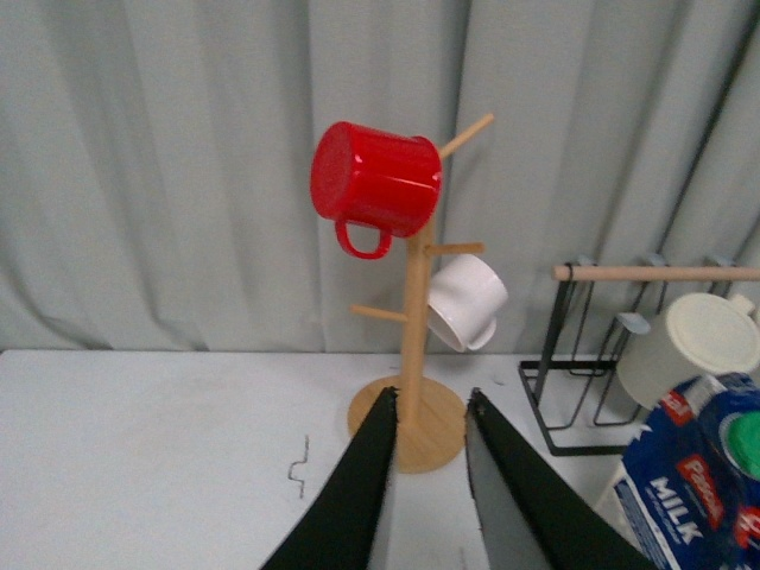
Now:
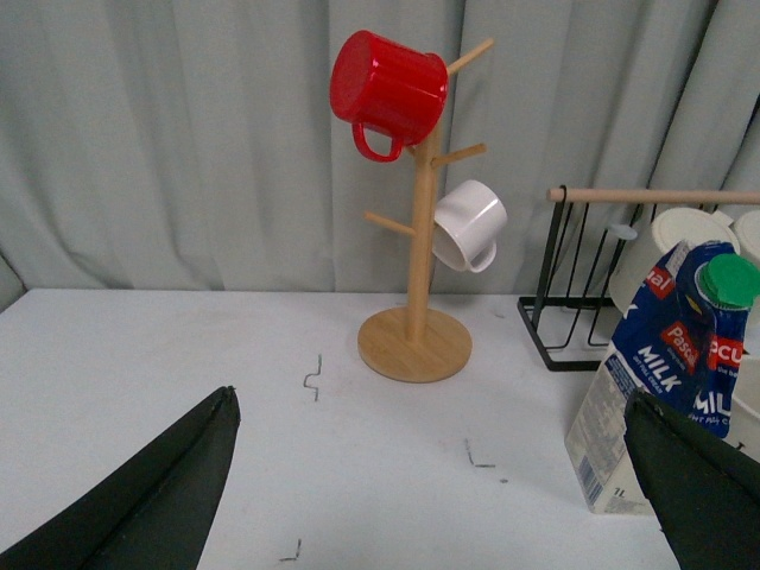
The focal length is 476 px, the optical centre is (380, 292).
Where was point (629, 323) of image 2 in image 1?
[642, 446]
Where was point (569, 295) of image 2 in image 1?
[575, 357]
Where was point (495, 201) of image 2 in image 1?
[494, 278]
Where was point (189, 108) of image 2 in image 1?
[161, 178]
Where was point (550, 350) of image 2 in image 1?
[553, 432]
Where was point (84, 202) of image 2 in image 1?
[54, 269]
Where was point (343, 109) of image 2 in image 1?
[325, 207]
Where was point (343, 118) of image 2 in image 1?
[325, 215]
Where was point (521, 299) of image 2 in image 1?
[523, 364]
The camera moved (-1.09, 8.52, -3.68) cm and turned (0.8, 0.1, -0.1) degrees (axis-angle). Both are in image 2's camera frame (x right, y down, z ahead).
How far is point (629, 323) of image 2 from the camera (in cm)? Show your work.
Match in image 1: (642, 446)
Lens distortion: small
Corrected for the turn = (642, 446) rotated by (-0.8, -0.1, 0.1) degrees = (642, 454)
Shift in y = 454 − 323 = 131 px
Pixels from centre = 454 − 292 = 162 px
Depth = (focal length × move down − pixels from centre × move ahead) ÷ shift = (476 × 8.52 − 162 × (-3.68)) ÷ 131 = (4055.52 − (-596.16)) ÷ 131 = 4651.68 ÷ 131 = 35.5 cm
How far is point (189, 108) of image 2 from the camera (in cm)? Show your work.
Match in image 1: (161, 178)
Lens distortion: small
Corrected for the turn = (161, 178) rotated by (-0.8, -0.1, 0.1) degrees = (161, 185)
Shift in y = 185 − 108 = 77 px
Pixels from centre = 185 − 292 = -107 px
Depth = (focal length × move down − pixels from centre × move ahead) ÷ shift = (476 × 8.52 − (-107) × (-3.68)) ÷ 77 = (4055.52 − 393.76) ÷ 77 = 3661.76 ÷ 77 = 47.6 cm
